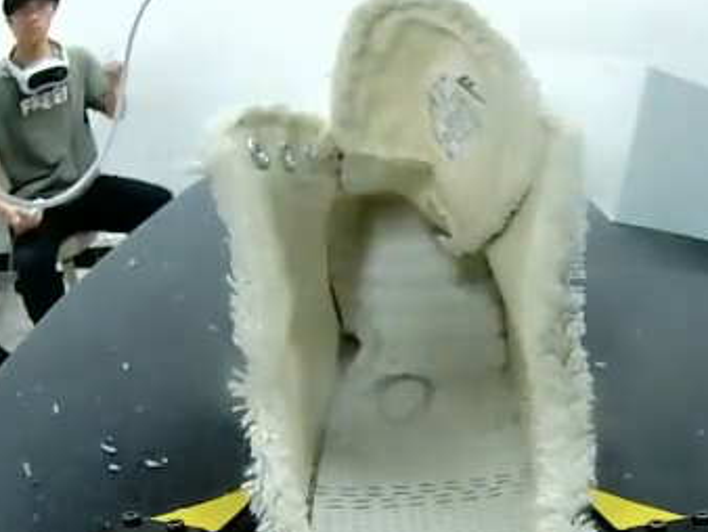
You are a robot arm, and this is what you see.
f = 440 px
closest to cam between the tongue @ [440, 95] and point [153, 95]? Answer: tongue @ [440, 95]
I need the actual distance from point [84, 246] to point [489, 107], not the on-screen one. [m] Answer: 1.582
Is point [84, 246] nearer to the point the photo was taken from than point [177, 522]? (Y/N) Answer: N
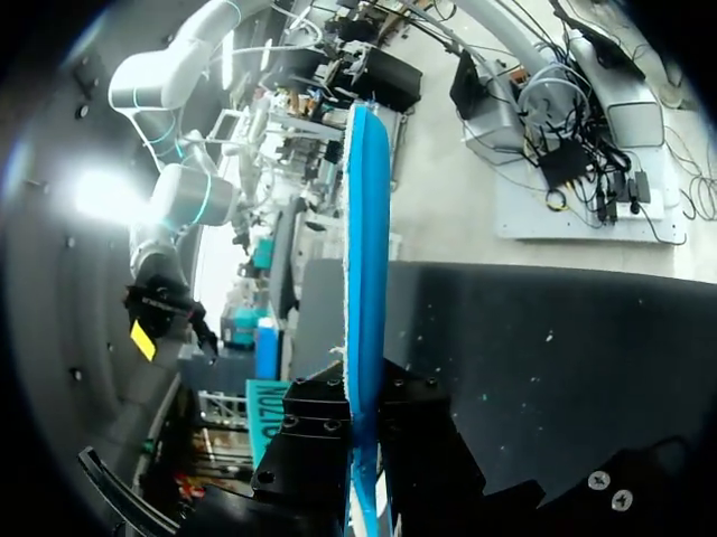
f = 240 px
closest to cam between point [517, 239] and point [230, 153]? Answer: point [517, 239]
I need the actual distance from point [230, 153] to point [464, 158], not the on-screen one. [m] Answer: 1.294
Is point [464, 158] nearer to the point the photo was taken from than point [230, 250]? (Y/N) Answer: Y
